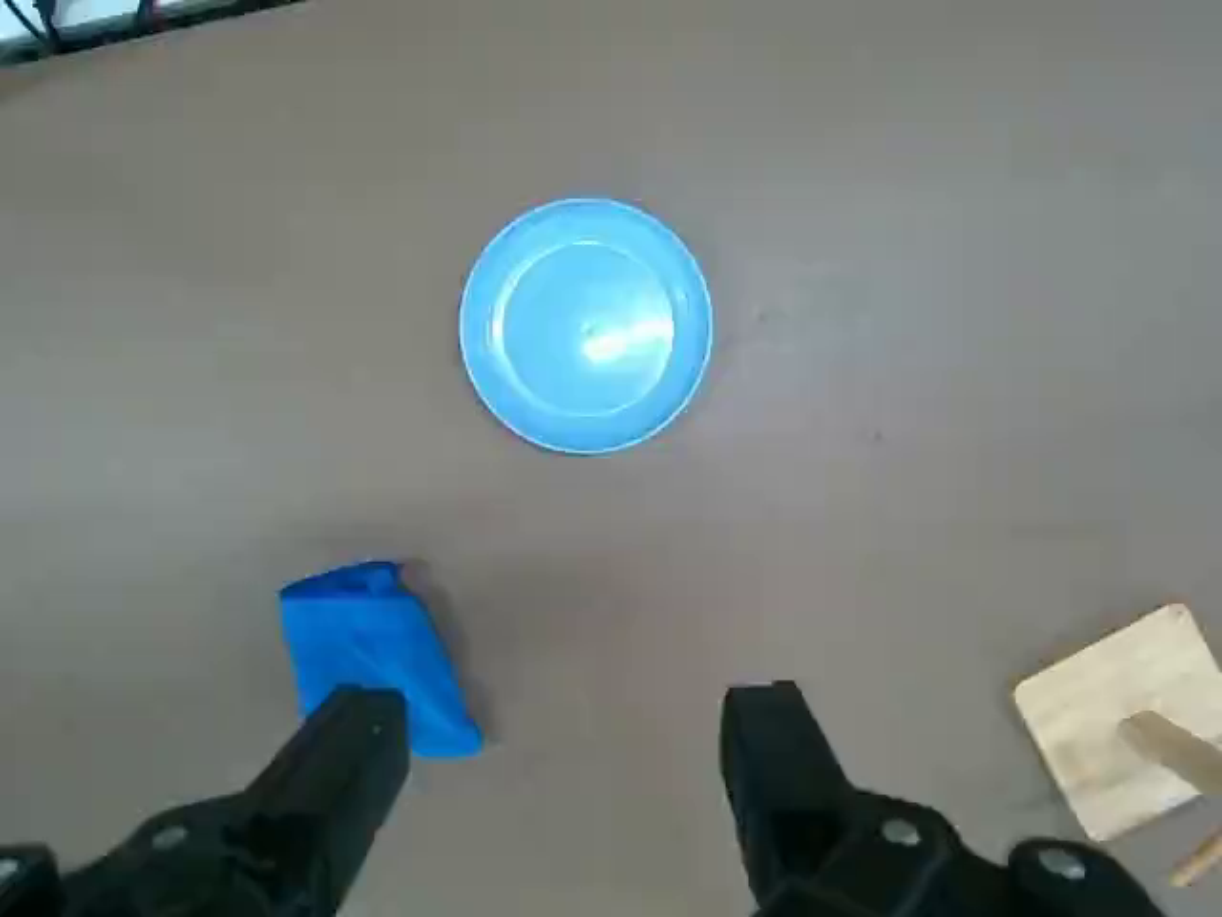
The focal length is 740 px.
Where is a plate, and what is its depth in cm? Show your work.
Position in the image: (587, 306)
Opposite edges: (586, 199), (586, 453)
Span in the image = 453 − 199 = 254 px
Real span ≈ 19.8 cm
Distance = focal length × real span / span in the image = 740 × 19.8 / 254 = 57.7 cm
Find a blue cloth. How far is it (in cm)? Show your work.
Position in the image: (358, 629)
Opposite edges: (299, 704), (439, 643)
Span in the image = √((439 − 299)² + (704 − 643)²) = 153 px
Real span ≈ 12.3 cm
Distance = focal length × real span / span in the image = 740 × 12.3 / 153 = 59.5 cm
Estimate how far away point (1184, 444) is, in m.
0.601
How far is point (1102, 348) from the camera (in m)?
0.595
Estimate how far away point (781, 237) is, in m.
0.591
